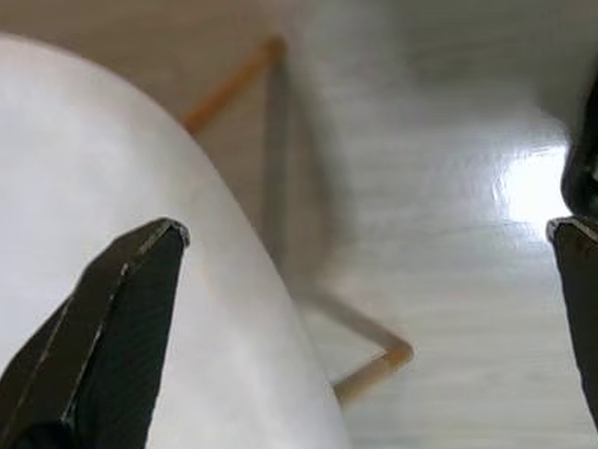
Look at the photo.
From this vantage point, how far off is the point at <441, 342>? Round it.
It's 71 cm away.
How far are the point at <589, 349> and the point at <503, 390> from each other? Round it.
It comes to 66 cm.
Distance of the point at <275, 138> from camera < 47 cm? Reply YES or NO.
NO.
